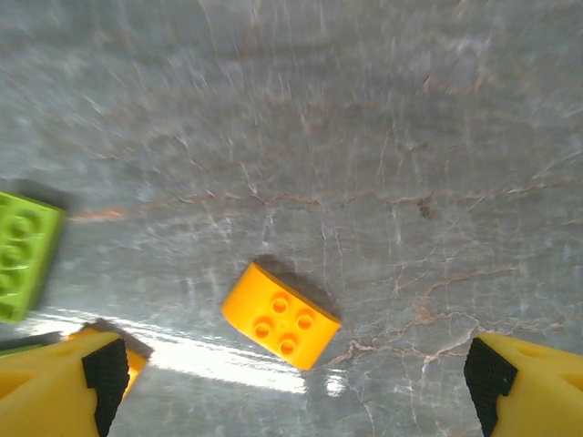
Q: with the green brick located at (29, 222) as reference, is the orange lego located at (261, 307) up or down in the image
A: down
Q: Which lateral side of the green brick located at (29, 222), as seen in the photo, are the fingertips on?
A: right
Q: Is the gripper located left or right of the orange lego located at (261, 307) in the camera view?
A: right
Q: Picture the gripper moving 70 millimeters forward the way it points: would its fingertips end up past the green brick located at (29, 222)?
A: no
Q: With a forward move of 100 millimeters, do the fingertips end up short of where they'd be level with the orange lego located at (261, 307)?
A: no
